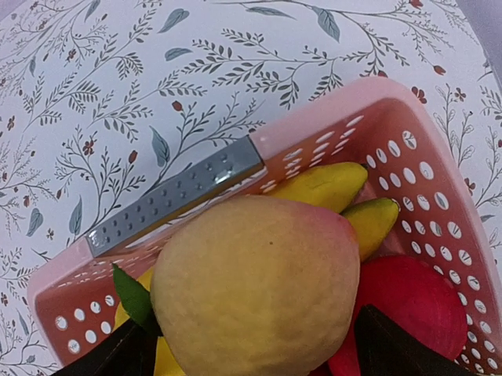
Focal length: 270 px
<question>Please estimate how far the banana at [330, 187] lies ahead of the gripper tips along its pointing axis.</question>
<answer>~5.4 centimetres</answer>
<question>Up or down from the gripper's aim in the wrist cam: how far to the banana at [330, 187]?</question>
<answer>Up: 3.2 centimetres</answer>
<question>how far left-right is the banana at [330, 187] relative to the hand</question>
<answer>Right: 3.8 centimetres</answer>
